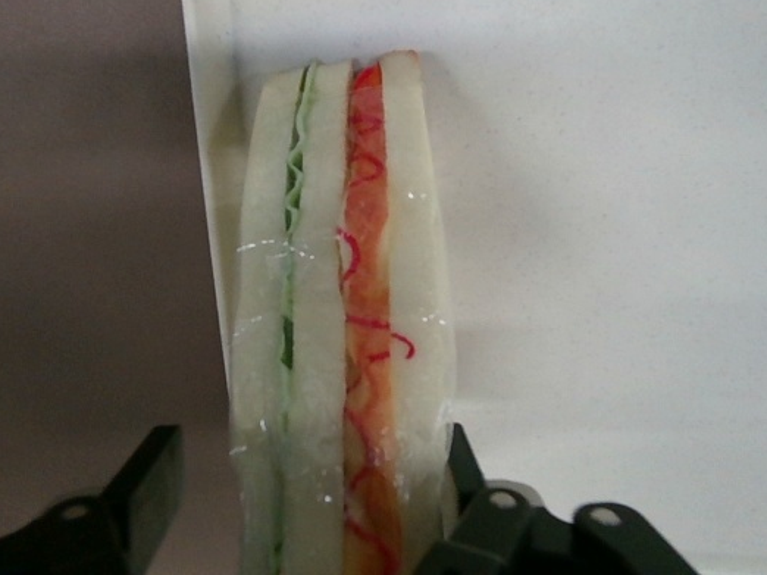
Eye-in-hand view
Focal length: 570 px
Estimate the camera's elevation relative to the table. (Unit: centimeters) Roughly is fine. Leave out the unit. 18
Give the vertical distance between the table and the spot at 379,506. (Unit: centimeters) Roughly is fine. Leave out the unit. 10
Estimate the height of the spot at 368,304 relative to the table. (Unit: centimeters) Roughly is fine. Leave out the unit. 7
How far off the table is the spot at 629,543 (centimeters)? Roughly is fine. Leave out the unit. 11
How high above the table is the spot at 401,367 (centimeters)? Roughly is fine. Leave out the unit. 8
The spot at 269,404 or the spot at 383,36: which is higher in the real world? spot at 269,404
